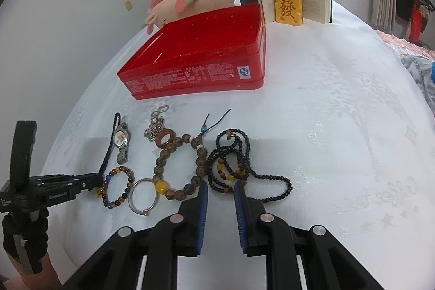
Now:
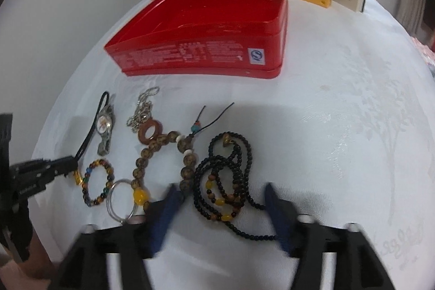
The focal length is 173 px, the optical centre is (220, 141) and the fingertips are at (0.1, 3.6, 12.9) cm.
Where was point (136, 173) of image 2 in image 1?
[157, 170]
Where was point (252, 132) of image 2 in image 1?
[247, 127]
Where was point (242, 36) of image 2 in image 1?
[232, 58]
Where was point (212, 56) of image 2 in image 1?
[211, 76]
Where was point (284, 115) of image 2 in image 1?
[271, 111]
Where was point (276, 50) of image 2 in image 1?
[258, 66]
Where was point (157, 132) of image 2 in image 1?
[172, 137]
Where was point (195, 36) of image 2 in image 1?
[197, 61]
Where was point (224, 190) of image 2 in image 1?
[231, 170]
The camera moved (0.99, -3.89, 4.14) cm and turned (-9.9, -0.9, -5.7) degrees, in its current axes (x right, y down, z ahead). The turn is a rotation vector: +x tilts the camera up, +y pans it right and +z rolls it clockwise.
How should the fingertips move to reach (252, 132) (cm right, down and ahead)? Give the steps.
Same point in image 1: (247, 127)
Lens distortion: small
With the camera's turn undone = (247, 127) rotated by (9.9, 0.9, 5.7) degrees = (253, 99)
Shift in y = 99 − 132 = -33 px
Pixels from centre = 99 − 141 = -42 px
Depth = (focal length × move down − pixels from centre × move ahead) / shift = (173 × (-3.89) − (-42) × 4.14) / (-33) = (-672.97 − (-173.88)) / (-33) = -499.09 / (-33) = 15.1 cm
Right of the camera = (x − centre x) × depth / focal length = (252 − 220) × 15.1 / 173 = 2.8 cm
Down from the camera = (y − centre y) × depth / focal length = (132 − 141) × 15.1 / 173 = -0.8 cm
From the fingertips = (right, down, depth) − fingertips = (2.8, -0.8, 15.1) − (0.1, 3.6, 12.9) = (2.7, -4.4, 2.2) cm
Between the fingers? no
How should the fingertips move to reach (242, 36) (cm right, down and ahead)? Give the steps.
Same point in image 1: (232, 58)
Lens distortion: too large to triangulate
Estimated depth ≈ 12.9 cm
Right of the camera ≈ 1.9 cm
Down from the camera ≈ -9.1 cm
From the fingertips = (right, down, depth) − fingertips = (1.9, -9.1, 12.9) − (0.1, 3.6, 12.9) = (1.8, -12.7, 0.0) cm
Between the fingers? no
